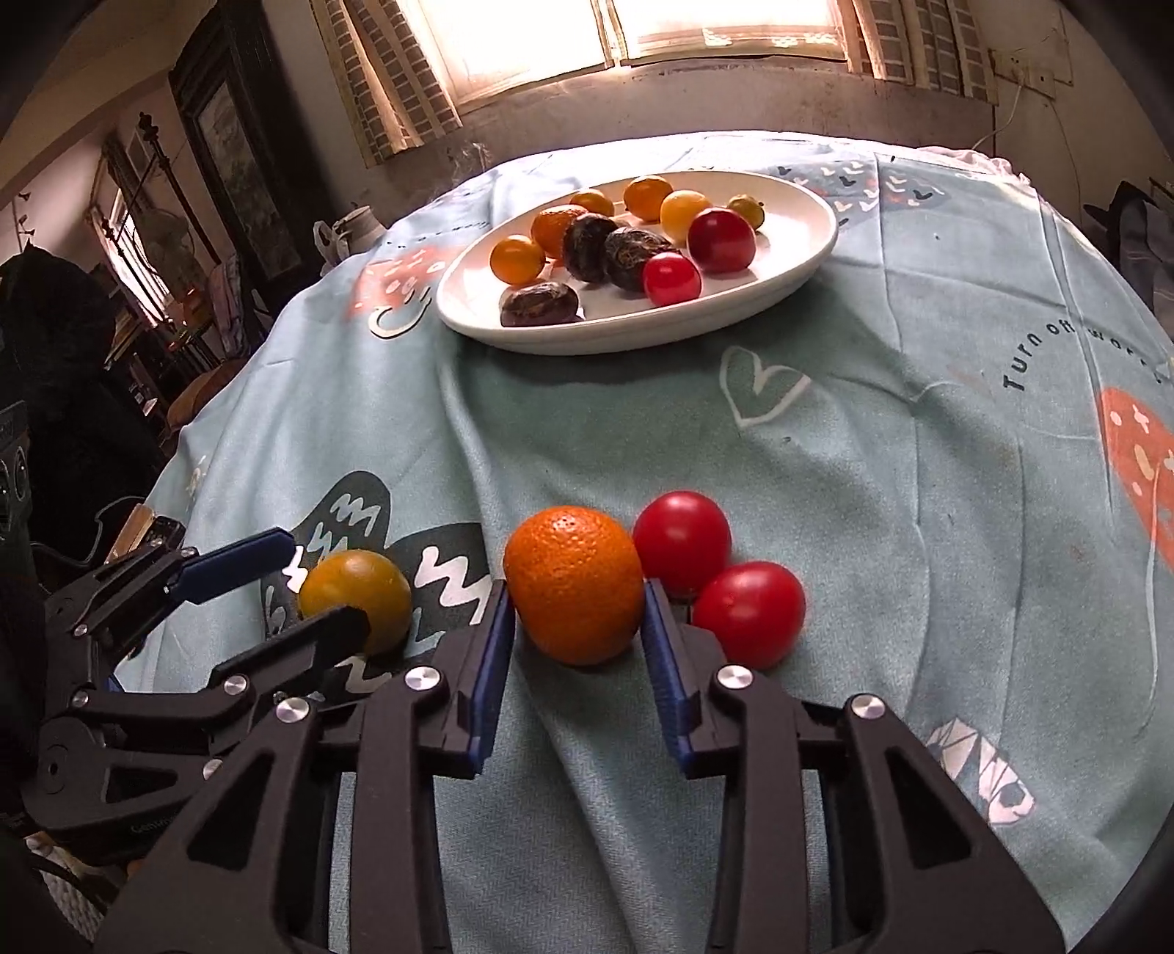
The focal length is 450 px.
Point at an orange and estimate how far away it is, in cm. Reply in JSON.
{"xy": [574, 583], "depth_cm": 10.5}
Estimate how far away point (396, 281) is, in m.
0.372
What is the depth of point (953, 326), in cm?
16.2
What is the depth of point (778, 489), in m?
0.147
